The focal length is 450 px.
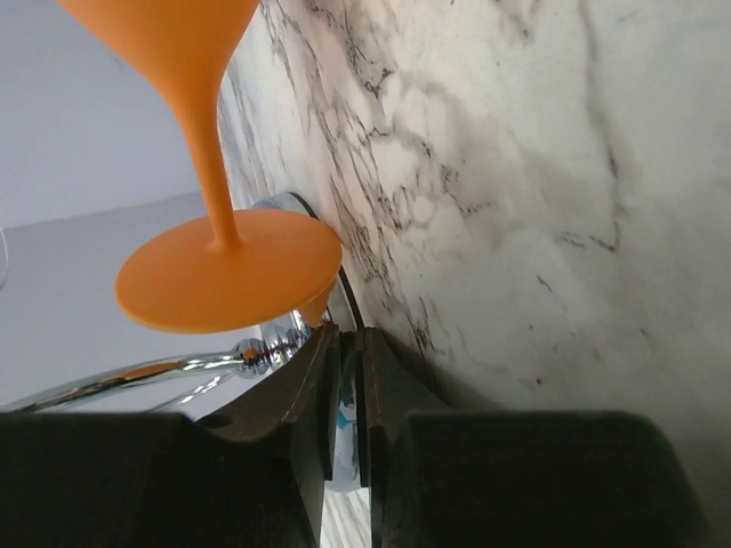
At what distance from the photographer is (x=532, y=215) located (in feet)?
0.229

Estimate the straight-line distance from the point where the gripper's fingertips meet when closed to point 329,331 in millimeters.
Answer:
16

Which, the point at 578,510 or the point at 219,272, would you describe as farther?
the point at 219,272

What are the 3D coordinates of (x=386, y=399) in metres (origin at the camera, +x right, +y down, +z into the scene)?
(0.003, 0.022, 0.084)

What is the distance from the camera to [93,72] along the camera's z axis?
1.467ft

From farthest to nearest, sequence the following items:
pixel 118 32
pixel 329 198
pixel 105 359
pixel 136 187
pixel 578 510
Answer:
pixel 136 187 → pixel 105 359 → pixel 329 198 → pixel 118 32 → pixel 578 510

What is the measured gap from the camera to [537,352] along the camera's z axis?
0.077m

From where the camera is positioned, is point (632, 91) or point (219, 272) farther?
point (219, 272)

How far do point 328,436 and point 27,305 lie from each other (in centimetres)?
63.7

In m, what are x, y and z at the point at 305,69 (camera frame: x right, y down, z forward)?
(-0.021, -0.070, 0.149)

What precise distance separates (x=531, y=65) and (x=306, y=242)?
3.93 inches

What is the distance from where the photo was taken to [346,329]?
171 mm

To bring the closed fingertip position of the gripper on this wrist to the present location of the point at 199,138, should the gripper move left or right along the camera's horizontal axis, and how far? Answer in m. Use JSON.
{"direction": "left", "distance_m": 0.035}

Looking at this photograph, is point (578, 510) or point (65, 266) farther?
point (65, 266)

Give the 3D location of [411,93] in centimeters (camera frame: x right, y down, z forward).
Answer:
(0.9, -3.9, 9.2)

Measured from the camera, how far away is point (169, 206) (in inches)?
26.81

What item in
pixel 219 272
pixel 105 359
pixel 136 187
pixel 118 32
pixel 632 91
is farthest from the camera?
pixel 136 187

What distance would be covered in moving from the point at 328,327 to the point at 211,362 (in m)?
0.085

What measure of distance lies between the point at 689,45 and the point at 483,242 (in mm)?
44

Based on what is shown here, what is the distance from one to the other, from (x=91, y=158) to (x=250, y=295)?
0.548 meters

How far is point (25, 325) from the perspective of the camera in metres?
0.574

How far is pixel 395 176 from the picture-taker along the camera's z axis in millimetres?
109

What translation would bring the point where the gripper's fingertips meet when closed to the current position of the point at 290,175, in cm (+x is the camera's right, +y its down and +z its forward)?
(-2.9, -6.6, 5.4)

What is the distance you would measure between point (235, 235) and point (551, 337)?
104 millimetres

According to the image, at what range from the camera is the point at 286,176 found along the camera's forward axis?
0.699 ft

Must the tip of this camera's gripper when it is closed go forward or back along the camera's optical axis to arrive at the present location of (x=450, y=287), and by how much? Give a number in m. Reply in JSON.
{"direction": "back", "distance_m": 0.050}

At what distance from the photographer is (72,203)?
61.6 centimetres
